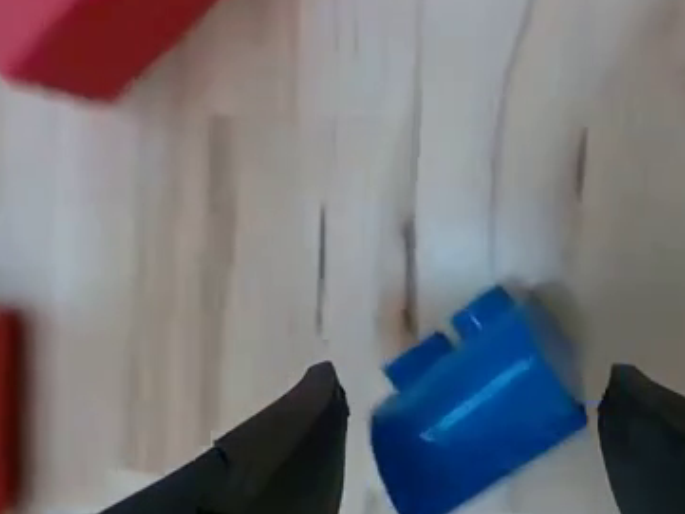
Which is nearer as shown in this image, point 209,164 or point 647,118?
point 647,118

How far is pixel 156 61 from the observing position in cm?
15.7

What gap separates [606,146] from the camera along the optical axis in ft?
0.400

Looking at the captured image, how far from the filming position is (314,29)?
14.3 cm

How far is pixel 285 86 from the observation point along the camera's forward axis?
146 mm

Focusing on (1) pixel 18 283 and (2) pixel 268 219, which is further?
(1) pixel 18 283

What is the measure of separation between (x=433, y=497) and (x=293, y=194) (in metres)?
0.075

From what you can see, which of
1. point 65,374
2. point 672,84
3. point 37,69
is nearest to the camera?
point 672,84

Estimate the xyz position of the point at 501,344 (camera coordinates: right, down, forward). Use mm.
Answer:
(28, 15, 104)

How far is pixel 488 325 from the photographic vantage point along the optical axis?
0.359ft

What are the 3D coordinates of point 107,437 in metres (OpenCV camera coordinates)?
(-0.061, 0.047, 0.165)

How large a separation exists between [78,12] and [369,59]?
0.194 ft

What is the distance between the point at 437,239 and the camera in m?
0.134

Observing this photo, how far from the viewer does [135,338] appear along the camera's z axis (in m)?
0.161

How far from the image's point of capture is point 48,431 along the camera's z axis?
0.171 m

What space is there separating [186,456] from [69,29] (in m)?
0.101

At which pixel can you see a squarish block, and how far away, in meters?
(475, 406), 0.102 meters
